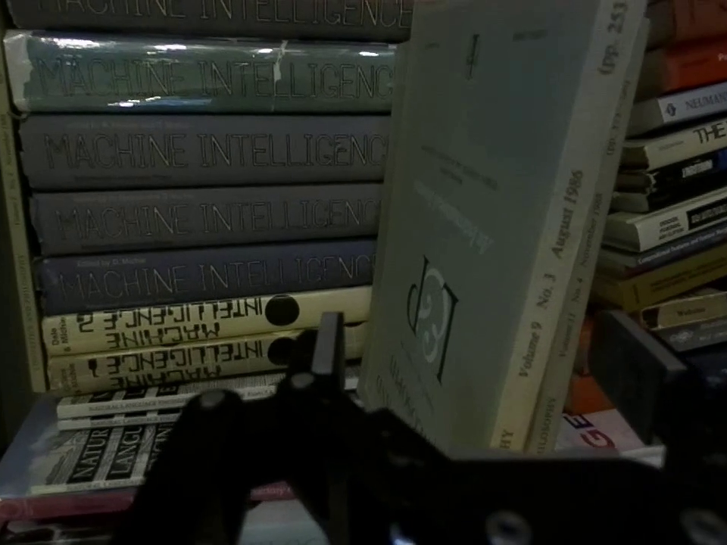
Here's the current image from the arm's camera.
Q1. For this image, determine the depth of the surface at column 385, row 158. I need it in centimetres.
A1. Its depth is about 33.6cm.

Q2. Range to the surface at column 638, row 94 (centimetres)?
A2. Depth: 39.6cm.

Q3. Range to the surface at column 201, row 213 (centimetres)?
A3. It's 32.9cm away.

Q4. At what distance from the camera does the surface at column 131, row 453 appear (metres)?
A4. Roughly 0.338m from the viewpoint.

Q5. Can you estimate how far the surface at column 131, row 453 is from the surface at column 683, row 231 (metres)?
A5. My estimate is 0.432m.

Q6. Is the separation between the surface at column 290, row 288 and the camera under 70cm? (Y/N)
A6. Y

